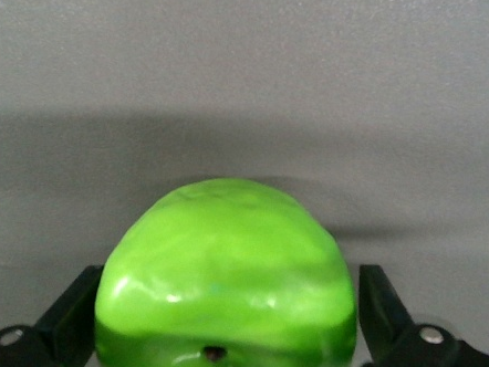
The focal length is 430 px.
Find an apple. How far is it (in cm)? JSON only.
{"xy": [225, 296], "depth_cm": 10.8}
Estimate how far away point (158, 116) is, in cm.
16.2
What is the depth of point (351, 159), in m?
0.164
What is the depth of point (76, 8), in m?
0.156
